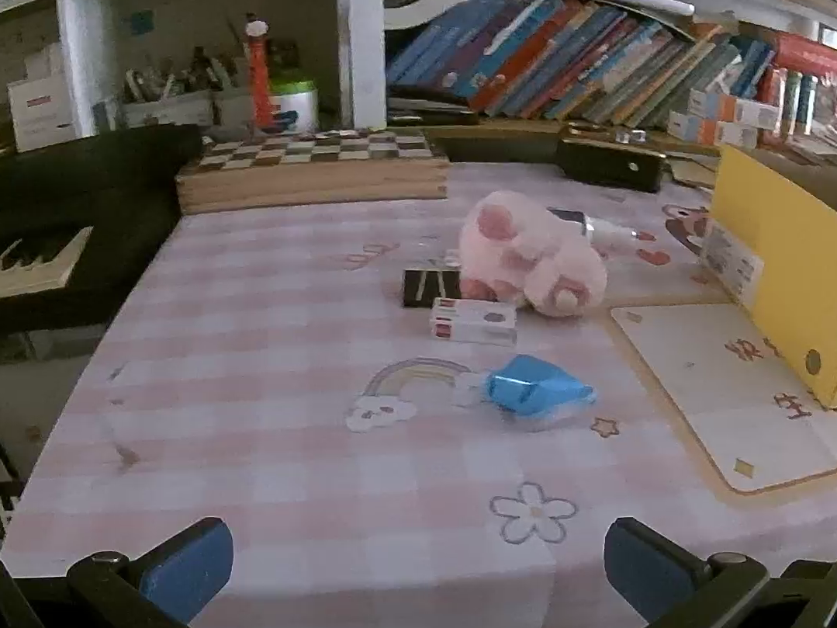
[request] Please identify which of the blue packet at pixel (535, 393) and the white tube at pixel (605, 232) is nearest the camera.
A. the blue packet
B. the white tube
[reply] A. the blue packet
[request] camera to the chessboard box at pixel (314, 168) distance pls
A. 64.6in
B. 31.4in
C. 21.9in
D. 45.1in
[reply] C. 21.9in
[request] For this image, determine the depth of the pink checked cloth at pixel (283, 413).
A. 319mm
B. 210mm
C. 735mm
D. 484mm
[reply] A. 319mm
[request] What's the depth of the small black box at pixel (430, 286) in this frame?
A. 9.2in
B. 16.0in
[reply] B. 16.0in
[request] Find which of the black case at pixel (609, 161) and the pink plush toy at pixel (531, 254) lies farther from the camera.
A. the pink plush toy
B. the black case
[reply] B. the black case
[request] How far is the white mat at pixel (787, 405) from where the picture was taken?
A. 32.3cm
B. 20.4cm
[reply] A. 32.3cm
